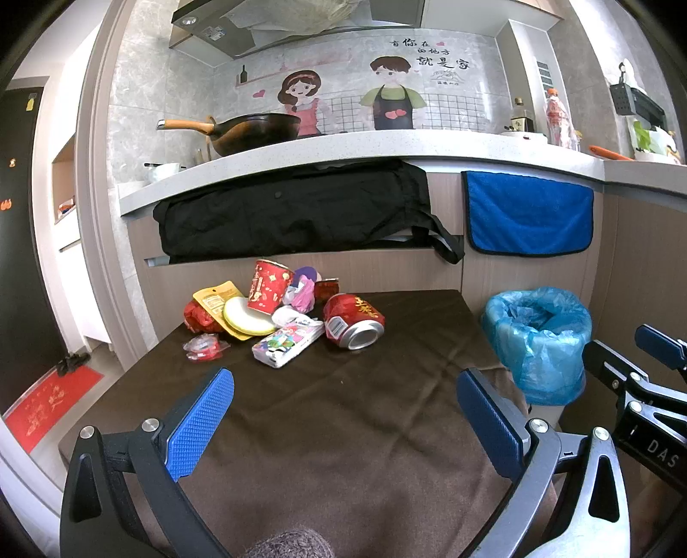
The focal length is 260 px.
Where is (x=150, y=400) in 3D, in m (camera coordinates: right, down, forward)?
(-0.274, 0.155, 0.274)

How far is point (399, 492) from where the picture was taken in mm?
167

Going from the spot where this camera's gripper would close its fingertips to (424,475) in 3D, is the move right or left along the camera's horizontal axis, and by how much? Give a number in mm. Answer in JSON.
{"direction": "right", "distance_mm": 70}

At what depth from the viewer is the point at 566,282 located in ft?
1.57

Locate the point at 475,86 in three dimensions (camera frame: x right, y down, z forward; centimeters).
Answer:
(56.1, -86.7, 76.6)

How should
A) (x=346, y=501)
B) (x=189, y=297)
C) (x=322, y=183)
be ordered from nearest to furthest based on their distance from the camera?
(x=346, y=501), (x=322, y=183), (x=189, y=297)

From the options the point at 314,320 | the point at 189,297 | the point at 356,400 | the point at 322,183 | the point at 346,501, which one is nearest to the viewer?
the point at 346,501

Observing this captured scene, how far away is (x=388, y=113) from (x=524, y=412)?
1.09m

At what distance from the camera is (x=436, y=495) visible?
157mm

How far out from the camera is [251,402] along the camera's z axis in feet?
0.93

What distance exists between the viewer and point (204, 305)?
0.42m

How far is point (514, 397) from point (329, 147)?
0.50 meters

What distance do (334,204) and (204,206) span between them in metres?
0.32

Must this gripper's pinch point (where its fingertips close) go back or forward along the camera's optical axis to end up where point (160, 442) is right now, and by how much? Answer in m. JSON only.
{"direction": "back", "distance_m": 0.075}

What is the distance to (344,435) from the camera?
0.23 meters

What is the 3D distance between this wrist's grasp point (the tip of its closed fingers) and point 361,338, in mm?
235

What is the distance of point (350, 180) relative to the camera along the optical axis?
0.49 metres

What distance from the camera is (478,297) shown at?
0.54m

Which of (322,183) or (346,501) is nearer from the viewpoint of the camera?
(346,501)

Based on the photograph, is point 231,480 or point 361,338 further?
point 361,338

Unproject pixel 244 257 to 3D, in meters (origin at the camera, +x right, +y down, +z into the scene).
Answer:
(-0.238, -0.077, 0.592)

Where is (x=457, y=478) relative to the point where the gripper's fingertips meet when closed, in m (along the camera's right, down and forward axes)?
(0.097, 0.126, 0.038)

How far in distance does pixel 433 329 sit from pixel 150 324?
0.88 metres

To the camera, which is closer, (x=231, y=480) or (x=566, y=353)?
(x=231, y=480)

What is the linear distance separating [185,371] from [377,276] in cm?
41.3

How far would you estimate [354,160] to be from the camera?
47.8cm

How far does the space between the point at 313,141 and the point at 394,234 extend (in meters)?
0.25
